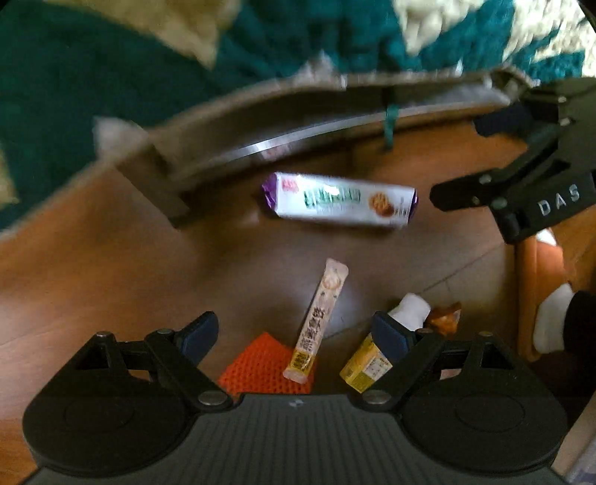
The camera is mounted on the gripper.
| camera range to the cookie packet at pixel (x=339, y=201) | 310 mm |
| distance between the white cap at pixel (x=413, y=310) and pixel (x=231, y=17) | 325 mm |
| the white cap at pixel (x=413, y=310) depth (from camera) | 303 mm |
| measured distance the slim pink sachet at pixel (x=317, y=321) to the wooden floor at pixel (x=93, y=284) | 314 mm |
